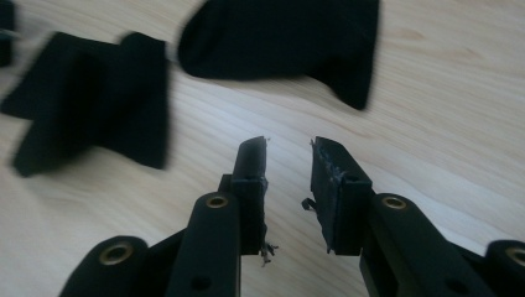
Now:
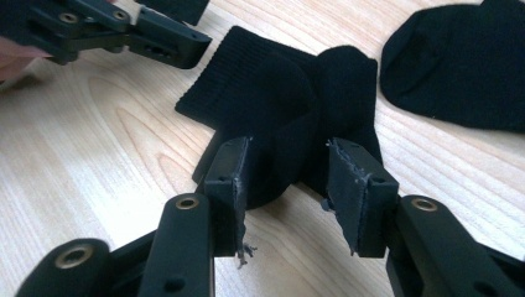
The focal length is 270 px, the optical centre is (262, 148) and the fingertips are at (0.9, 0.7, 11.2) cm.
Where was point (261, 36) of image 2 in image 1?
[84, 38]
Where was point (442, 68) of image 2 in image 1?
[223, 38]
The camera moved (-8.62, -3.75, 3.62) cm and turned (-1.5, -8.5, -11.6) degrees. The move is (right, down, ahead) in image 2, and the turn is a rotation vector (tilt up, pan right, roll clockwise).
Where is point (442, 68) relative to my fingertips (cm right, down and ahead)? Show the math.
Match in image 1: (223, 38)
Lens distortion: small
Without the rotation = (223, 38) rotated by (1.5, 8.5, 11.6) degrees = (287, 29)
Disparity in x = 287 - 442 = -155 px
Pixels from centre = 287 - 262 = 25 px
Depth = (focal length * move right - pixels from centre * move ahead) / disparity = (270 * (-8.62) - 25 * 3.62) / (-155) = (-2327.4 - 90.5) / (-155) = -2417.9 / (-155) = 15.6 cm
Right of the camera = (x - centre x) * depth / focal length = (442 - 262) * 15.6 / 270 = 10.4 cm
Down from the camera = (y - centre y) * depth / focal length = (68 - 148) * 15.6 / 270 = -4.6 cm
Offset = (right, down, depth) - fingertips = (10.4, -4.6, 15.6) - (0.9, 0.7, 11.2) = (9.5, -5.3, 4.4) cm
If I closed now, would that point be between the fingertips? no
